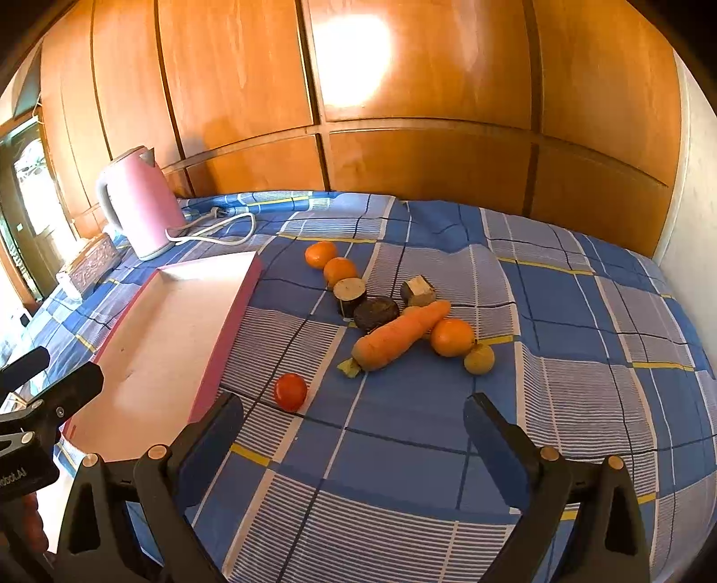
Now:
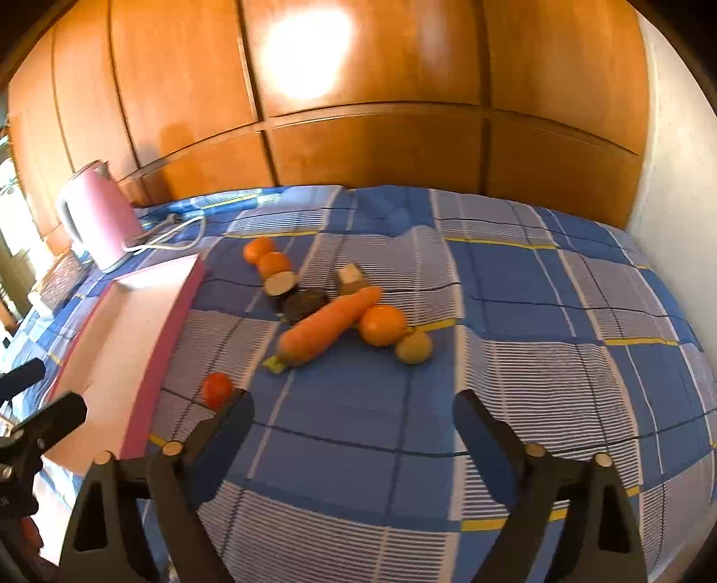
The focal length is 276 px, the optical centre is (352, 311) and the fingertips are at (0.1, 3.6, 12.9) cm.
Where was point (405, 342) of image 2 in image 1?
[474, 354]
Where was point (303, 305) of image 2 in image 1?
[376, 313]
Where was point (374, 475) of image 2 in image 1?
[445, 474]
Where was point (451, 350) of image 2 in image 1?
[512, 363]
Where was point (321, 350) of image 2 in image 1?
[395, 357]
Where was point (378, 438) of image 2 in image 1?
[449, 441]
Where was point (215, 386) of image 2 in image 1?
[289, 387]
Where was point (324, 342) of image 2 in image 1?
[400, 350]
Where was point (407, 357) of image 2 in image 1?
[474, 368]
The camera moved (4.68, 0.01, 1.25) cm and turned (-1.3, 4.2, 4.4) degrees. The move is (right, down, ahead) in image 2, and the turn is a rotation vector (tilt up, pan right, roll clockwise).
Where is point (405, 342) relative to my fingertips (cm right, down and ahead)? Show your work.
In image 1: (474, 354)
Lens distortion: too large to triangulate
Estimated depth: about 20.6 cm
Right of the camera = (x - centre x) * depth / focal length = (405 - 352) * 20.6 / 276 = 4.0 cm
Down from the camera = (y - centre y) * depth / focal length = (342 - 311) * 20.6 / 276 = 2.3 cm
From the fingertips = (right, down, depth) - fingertips = (4.0, 2.3, 20.6) - (0.1, 3.6, 12.9) = (3.9, -1.3, 7.7) cm
Between the fingers? no
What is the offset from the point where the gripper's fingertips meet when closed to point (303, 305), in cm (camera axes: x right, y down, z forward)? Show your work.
In image 1: (376, 313)
Lens distortion: small
With the camera's turn undone = (376, 313) rotated by (1.3, -4.2, -4.4) degrees = (356, 306)
Disparity in x = 356 - 303 = 53 px
Pixels from centre = 356 - 352 = 4 px
Depth = (focal length * move right - pixels from centre * move ahead) / disparity = (276 * 4.68 - 4 * 1.25) / 53 = (1291.68 - 5) / 53 = 1286.68 / 53 = 24.3 cm
Right of the camera = (x - centre x) * depth / focal length = (303 - 352) * 24.3 / 276 = -4.3 cm
Down from the camera = (y - centre y) * depth / focal length = (305 - 311) * 24.3 / 276 = -0.5 cm
From the fingertips = (right, down, depth) - fingertips = (-4.3, -0.5, 24.3) - (0.1, 3.6, 12.9) = (-4.4, -4.1, 11.4) cm
Between the fingers? no
